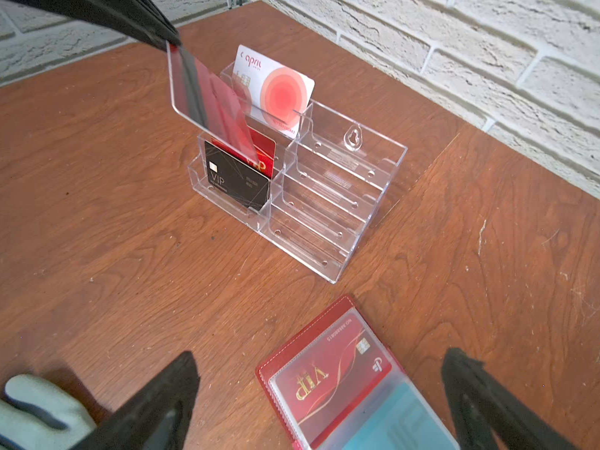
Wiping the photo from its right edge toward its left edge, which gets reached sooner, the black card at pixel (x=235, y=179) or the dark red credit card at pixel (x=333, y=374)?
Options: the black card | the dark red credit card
the dark red credit card
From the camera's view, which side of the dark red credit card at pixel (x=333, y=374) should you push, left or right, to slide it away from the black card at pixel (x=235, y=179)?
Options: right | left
left
